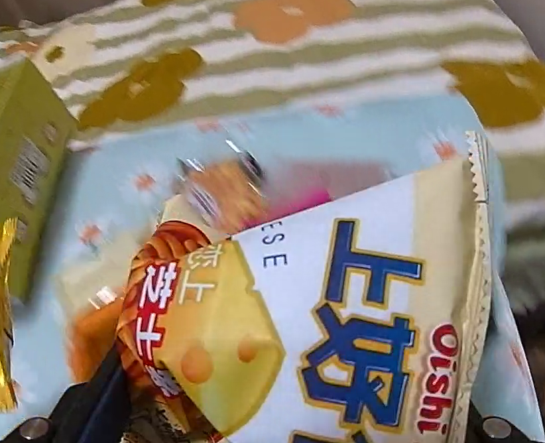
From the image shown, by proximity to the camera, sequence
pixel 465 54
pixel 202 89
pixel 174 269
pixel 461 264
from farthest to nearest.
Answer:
pixel 202 89, pixel 465 54, pixel 174 269, pixel 461 264

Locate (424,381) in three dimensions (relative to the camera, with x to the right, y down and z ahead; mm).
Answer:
(29, 30, 70)

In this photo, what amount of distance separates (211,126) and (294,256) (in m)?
0.37

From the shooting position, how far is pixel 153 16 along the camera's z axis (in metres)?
1.04

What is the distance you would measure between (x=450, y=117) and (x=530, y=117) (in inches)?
9.41

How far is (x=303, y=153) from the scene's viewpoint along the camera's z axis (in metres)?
0.37

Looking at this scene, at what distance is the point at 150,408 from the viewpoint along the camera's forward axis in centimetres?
9.8

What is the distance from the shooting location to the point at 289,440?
0.08 meters

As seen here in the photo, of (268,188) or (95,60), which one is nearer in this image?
(268,188)

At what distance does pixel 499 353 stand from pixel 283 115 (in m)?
0.31

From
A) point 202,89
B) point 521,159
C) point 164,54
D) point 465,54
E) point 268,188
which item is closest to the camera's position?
point 268,188

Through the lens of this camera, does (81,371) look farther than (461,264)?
Yes

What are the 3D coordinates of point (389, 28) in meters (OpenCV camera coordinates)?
(0.249, -0.409, 0.772)

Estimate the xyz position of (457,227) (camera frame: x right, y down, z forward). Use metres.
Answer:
(0.039, 0.001, 0.080)

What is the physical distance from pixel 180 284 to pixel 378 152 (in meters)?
0.29

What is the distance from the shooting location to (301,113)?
412mm

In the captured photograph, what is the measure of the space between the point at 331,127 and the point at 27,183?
0.31 metres

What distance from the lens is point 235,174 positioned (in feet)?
1.03

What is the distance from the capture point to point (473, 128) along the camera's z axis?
0.34m

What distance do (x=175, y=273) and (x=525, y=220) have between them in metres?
0.51

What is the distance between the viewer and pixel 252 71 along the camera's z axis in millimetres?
779

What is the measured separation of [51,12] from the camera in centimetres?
139.3

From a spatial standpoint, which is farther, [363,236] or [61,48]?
[61,48]
